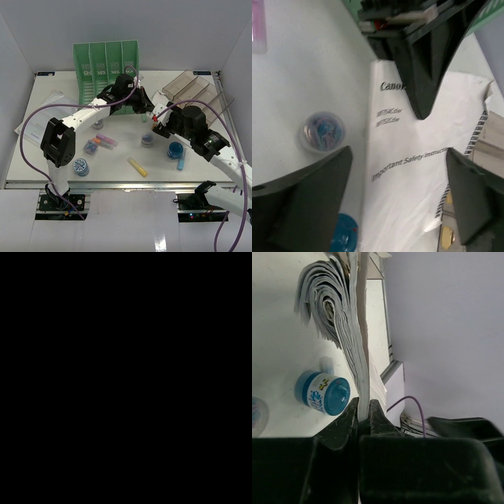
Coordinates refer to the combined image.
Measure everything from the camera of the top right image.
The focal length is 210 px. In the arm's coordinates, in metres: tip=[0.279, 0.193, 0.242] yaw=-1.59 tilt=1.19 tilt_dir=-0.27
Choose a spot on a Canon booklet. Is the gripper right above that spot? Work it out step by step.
Canon booklet: at (412, 178)
Where the gripper would land: (383, 154)
Gap right in the image: about 0.050 m
Gap up in the image: about -0.020 m
Image right, in the arm's axes = (cos(yaw), sin(yaw)) = (cos(-1.59), sin(-1.59)) = (-0.019, -1.000)
Image up, in the arm's axes = (-sin(yaw), cos(yaw)) = (1.000, -0.019)
Move = gap right * image right + gap up * image up = 0.050 * (-0.019, -1.000) + (-0.020) * (1.000, -0.019) = (-0.021, -0.050) m
New position = tip + move = (0.279, 0.193) + (-0.021, -0.050) = (0.258, 0.143) m
Length of the move = sqrt((-0.021)^2 + (-0.050)^2) = 0.054 m
Lined up (within 0.02 m)? 0.054 >= 0.02, so no
